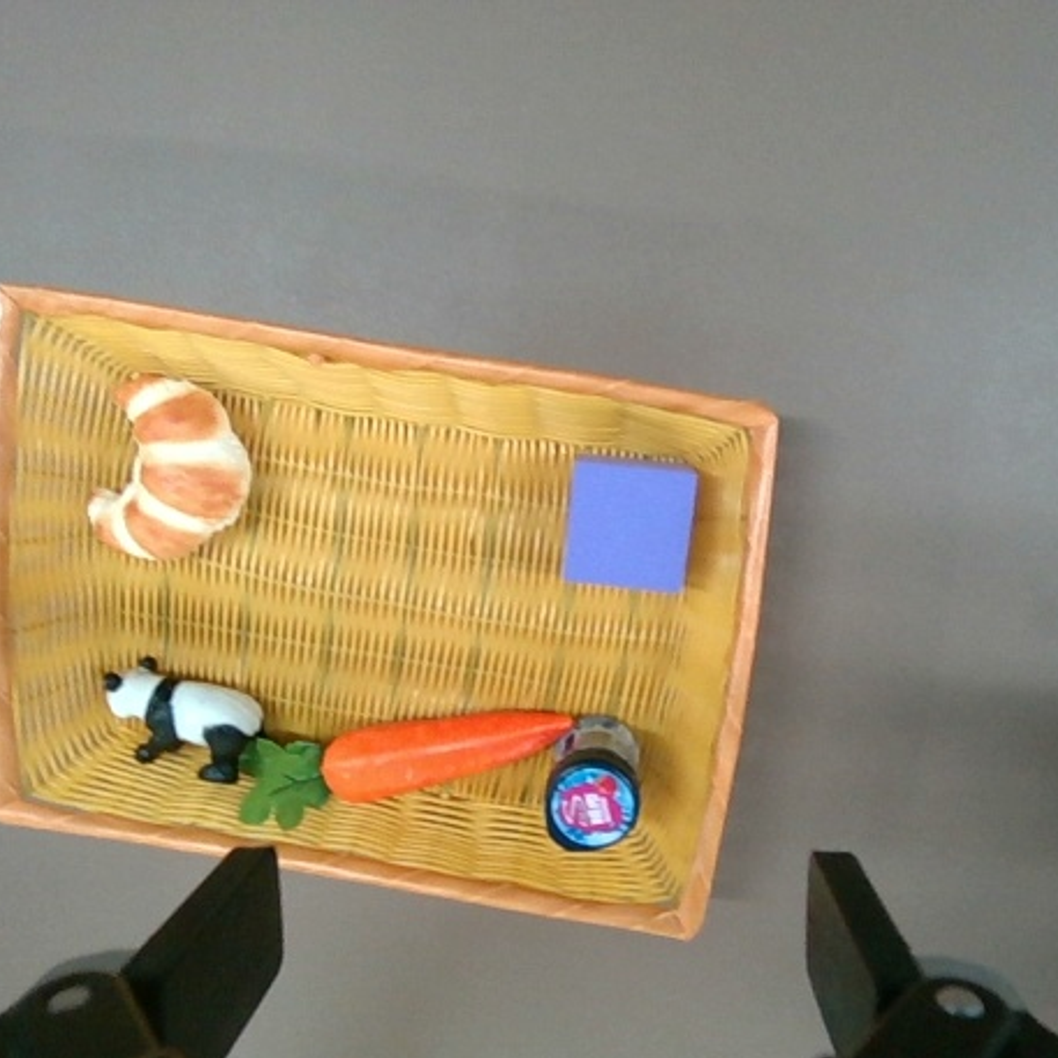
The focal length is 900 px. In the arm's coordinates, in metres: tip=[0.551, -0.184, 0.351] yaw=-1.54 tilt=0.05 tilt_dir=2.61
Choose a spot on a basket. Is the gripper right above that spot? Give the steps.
Basket: at (385, 584)
Going straight down, the gripper lands at: (599, 594)
Gap right in the image ≈ -0.123 m
Gap up in the image ≈ 0.007 m
Image right, in the arm's axes = (cos(yaw), sin(yaw)) = (cos(-1.54), sin(-1.54)) = (0.031, -1.000)
Image up, in the arm's axes = (-sin(yaw), cos(yaw)) = (1.000, 0.031)
Move = gap right × image right + gap up × image up = -0.123 × (0.031, -1.000) + 0.007 × (1.000, 0.031) = (0.003, 0.123) m
Target = tip + move = (0.551, -0.184) + (0.003, 0.123) = (0.554, -0.061) m
Distance to move = √(0.003² + 0.123²) = 0.123 m
Lined up (within 0.02 m)? 0.123 ≥ 0.02, so no
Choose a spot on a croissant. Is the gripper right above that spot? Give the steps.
Croissant: at (184, 496)
Going straight down, the gripper lands at: (599, 594)
Gap right in the image ≈ -0.210 m
Gap up in the image ≈ 0.062 m
Image right, in the arm's axes = (cos(yaw), sin(yaw)) = (cos(-1.54), sin(-1.54)) = (0.031, -1.000)
Image up, in the arm's axes = (-sin(yaw), cos(yaw)) = (1.000, 0.031)
Move = gap right × image right + gap up × image up = -0.210 × (0.031, -1.000) + 0.062 × (1.000, 0.031) = (0.055, 0.212) m
Target = tip + move = (0.551, -0.184) + (0.055, 0.212) = (0.606, 0.028) m
Distance to move = √(0.055² + 0.212²) = 0.219 m
Lined up (within 0.02 m)? 0.219 ≥ 0.02, so no
